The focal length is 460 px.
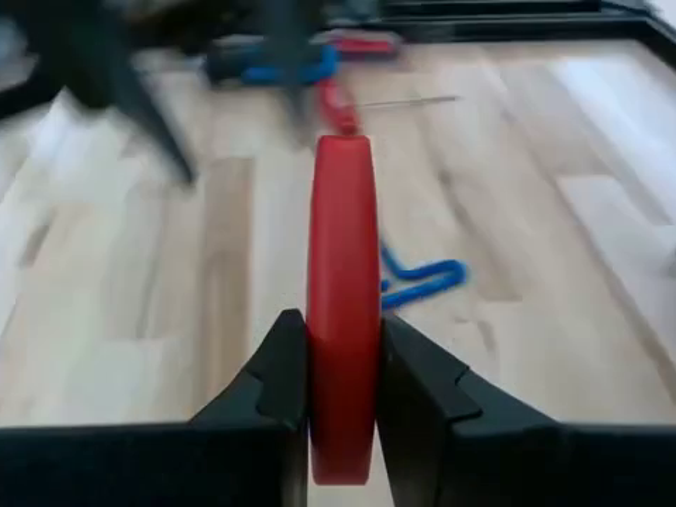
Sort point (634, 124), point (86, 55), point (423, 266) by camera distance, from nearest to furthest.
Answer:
point (86, 55) < point (423, 266) < point (634, 124)

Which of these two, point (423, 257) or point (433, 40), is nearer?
point (423, 257)

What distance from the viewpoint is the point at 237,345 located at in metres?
0.238

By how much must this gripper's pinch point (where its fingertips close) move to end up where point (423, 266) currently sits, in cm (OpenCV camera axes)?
(4.9, -1.1, 17.1)

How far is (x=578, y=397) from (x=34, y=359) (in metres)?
0.277

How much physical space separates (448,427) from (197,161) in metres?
0.323

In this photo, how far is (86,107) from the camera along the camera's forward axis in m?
0.163

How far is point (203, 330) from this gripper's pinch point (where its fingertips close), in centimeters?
15.6

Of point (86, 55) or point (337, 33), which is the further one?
point (337, 33)

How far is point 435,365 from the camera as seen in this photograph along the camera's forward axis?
0.077 meters

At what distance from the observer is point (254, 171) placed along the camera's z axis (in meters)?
0.338

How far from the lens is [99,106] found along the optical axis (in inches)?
6.38

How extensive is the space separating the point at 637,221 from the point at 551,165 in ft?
0.236

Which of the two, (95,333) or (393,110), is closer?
(95,333)

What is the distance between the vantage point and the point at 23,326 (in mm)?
237

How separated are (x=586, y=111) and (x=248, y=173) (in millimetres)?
304

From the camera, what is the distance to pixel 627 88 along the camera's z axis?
447 millimetres

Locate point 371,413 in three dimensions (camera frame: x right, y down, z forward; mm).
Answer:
(6, 31, 89)

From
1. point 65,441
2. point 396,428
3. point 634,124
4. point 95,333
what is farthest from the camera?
point 634,124

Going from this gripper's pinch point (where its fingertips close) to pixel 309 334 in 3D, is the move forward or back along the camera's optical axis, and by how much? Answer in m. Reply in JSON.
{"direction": "back", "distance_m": 0.022}

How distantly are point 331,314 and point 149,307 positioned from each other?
7.74 inches

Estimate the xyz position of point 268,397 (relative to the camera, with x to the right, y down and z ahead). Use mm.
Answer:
(-10, 21, 64)

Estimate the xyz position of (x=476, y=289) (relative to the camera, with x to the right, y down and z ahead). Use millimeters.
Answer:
(81, 21, 274)

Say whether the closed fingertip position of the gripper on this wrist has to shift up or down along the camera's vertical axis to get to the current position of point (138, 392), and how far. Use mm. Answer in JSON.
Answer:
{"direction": "down", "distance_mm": 50}

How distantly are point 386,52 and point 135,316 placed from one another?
0.367 m

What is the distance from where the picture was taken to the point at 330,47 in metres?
0.421

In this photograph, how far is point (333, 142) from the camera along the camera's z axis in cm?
9.8
